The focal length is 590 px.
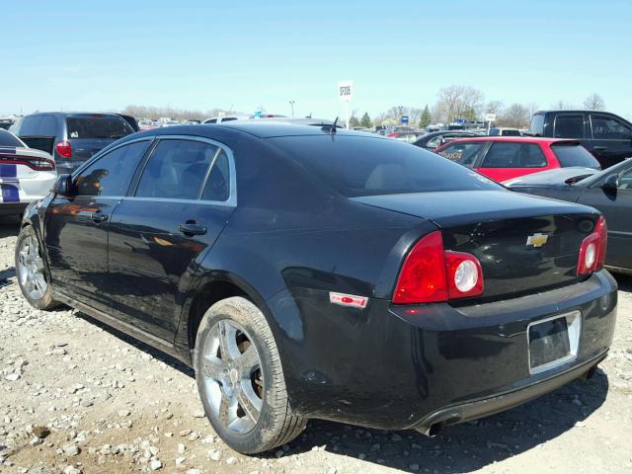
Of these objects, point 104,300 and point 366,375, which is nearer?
point 366,375

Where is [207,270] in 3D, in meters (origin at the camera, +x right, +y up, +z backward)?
(-0.52, -0.16, -2.84)

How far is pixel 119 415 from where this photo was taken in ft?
10.4

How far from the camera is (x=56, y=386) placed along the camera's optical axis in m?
3.53

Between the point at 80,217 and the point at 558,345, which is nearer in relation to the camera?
the point at 558,345

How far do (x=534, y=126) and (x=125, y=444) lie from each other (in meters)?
11.7

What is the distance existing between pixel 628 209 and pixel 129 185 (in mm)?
4412

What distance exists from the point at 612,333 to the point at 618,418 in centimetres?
58

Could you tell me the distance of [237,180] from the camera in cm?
298

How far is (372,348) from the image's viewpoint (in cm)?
223

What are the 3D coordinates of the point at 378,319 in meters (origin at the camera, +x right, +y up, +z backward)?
(0.24, -0.31, -2.22)

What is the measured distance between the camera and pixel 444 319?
7.23 ft

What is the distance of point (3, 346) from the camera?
13.6 ft

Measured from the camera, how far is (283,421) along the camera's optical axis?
2.56 meters

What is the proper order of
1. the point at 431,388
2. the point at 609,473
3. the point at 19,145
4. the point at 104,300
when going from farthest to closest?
the point at 19,145
the point at 104,300
the point at 609,473
the point at 431,388

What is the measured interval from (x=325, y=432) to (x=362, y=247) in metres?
1.19

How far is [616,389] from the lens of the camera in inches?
137

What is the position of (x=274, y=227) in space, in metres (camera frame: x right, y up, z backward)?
(-0.19, 0.04, -2.65)

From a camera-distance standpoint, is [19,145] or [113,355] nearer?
[113,355]

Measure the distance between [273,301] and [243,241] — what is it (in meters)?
0.36

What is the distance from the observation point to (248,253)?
8.76 feet

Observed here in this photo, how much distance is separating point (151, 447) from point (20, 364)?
149 cm

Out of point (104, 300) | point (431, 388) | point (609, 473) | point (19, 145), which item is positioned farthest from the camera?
point (19, 145)
